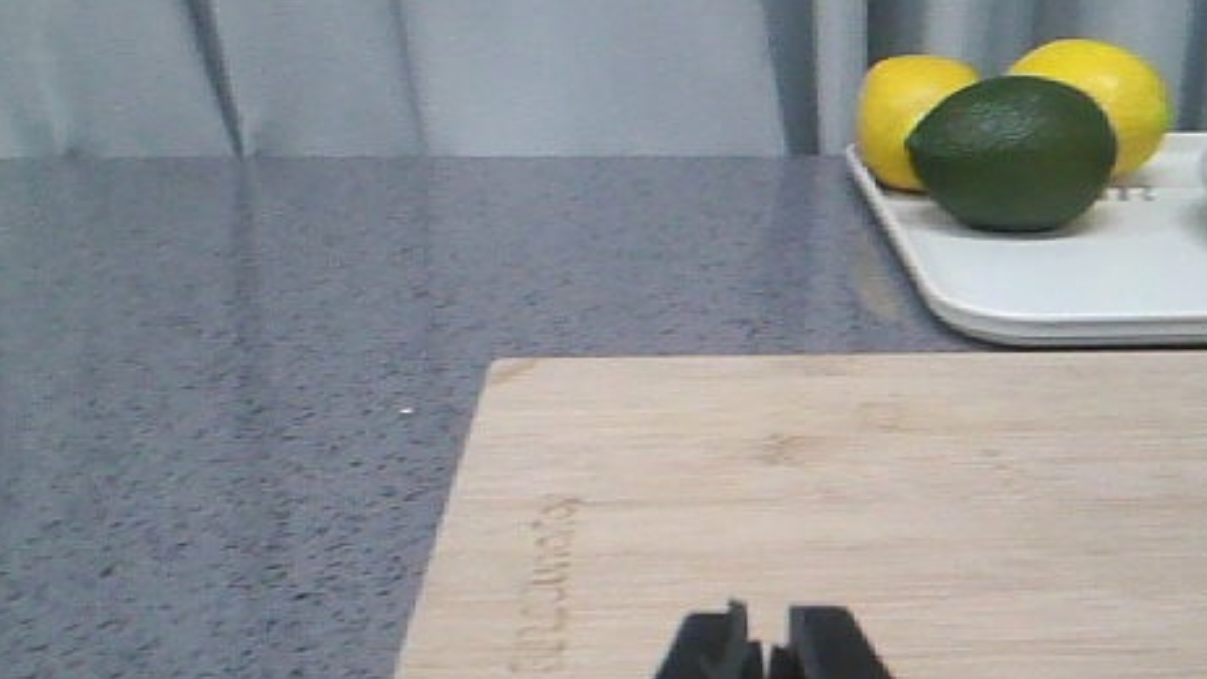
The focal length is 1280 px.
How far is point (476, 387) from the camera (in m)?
0.399
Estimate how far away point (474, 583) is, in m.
0.268
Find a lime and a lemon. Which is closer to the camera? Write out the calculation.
Lime: at (1014, 152), depth ≈ 51.4 cm
Lemon: at (1132, 90), depth ≈ 59.0 cm
Depths: 51.4 < 59.0
Closer: lime
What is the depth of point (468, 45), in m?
0.645
